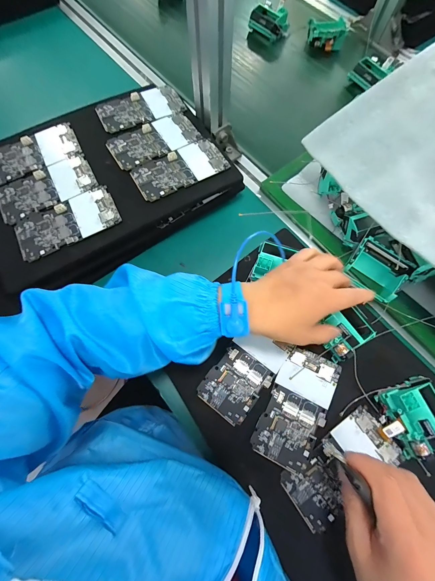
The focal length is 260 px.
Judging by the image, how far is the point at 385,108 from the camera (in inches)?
13.32

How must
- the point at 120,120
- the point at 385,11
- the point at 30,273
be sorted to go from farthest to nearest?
the point at 385,11, the point at 120,120, the point at 30,273

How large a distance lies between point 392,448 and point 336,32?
73.0cm

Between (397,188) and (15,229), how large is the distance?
0.494m

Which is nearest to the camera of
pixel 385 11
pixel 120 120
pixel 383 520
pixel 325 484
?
pixel 383 520

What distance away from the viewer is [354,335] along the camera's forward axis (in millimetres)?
299

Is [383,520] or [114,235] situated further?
[114,235]

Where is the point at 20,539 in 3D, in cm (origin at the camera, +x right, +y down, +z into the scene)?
(-10.8, 13.6, 14.2)

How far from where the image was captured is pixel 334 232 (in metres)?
0.381

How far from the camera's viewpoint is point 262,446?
0.294m

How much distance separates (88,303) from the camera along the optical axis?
25.6 centimetres

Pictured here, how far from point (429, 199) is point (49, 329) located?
1.468 ft

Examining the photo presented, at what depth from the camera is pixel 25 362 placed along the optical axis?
0.211 meters

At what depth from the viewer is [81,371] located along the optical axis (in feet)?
0.849

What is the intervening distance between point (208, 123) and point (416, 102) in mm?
282

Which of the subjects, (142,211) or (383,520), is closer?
(383,520)

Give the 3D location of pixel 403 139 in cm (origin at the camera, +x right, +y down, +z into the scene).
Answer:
(23.8, -19.3, 33.3)

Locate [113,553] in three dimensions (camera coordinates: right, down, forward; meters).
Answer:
(-0.069, 0.175, 0.173)

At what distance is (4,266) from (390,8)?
81.2cm

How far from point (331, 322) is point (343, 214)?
155 mm

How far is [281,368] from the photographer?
12.56 inches

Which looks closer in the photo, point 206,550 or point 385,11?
point 206,550

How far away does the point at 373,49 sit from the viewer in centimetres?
54.6
